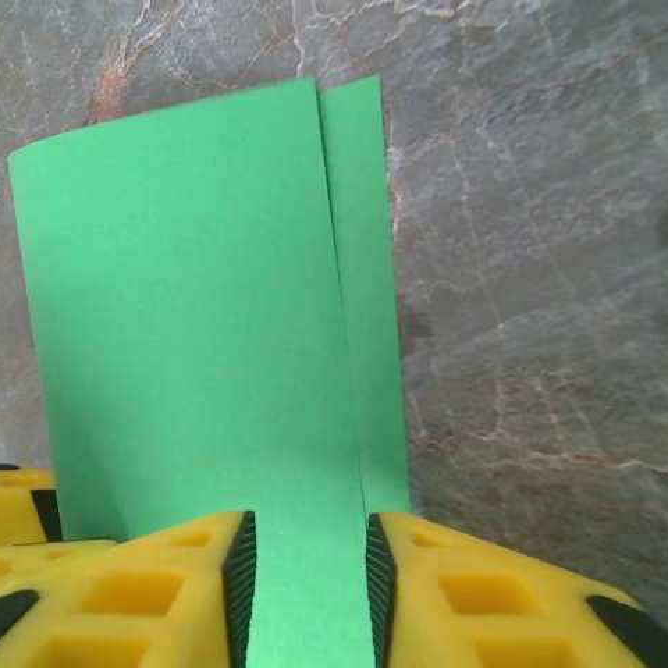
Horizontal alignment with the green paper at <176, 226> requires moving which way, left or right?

left

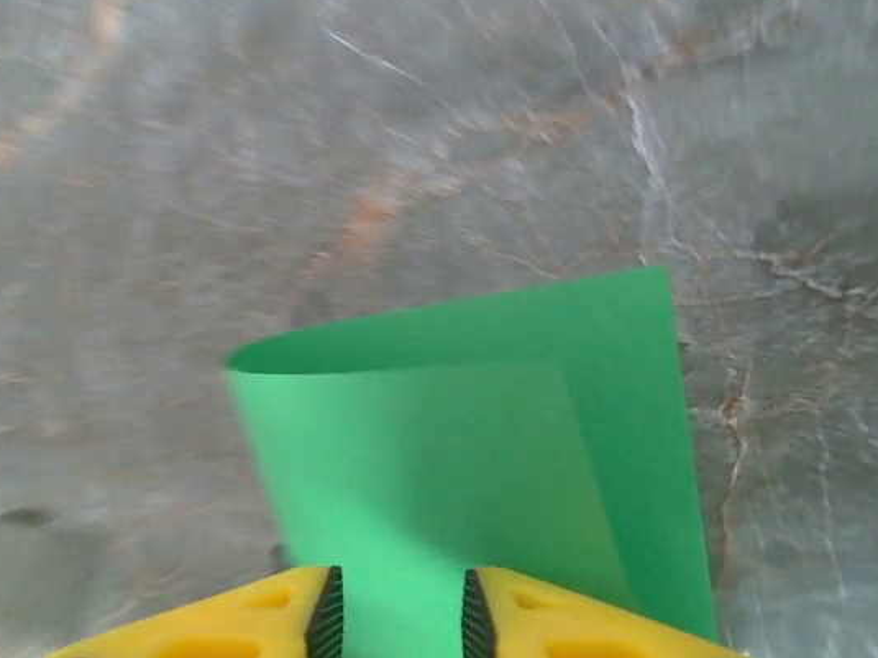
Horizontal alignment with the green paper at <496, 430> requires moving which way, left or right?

right

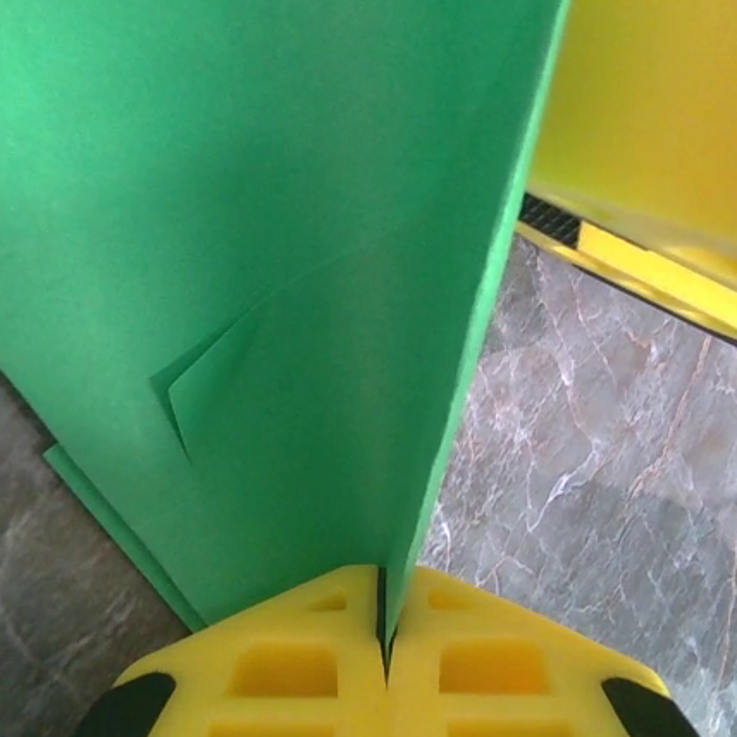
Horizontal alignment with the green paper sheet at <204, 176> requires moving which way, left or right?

left

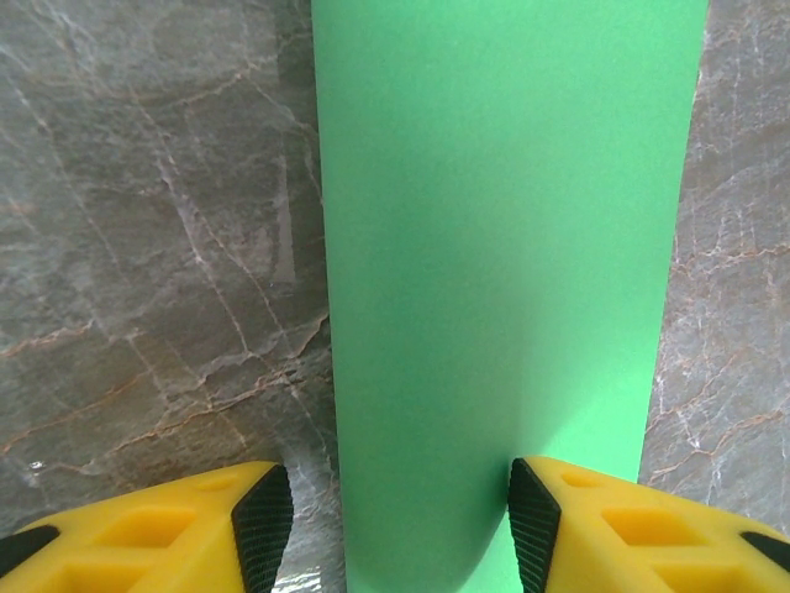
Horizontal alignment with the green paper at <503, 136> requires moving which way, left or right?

right

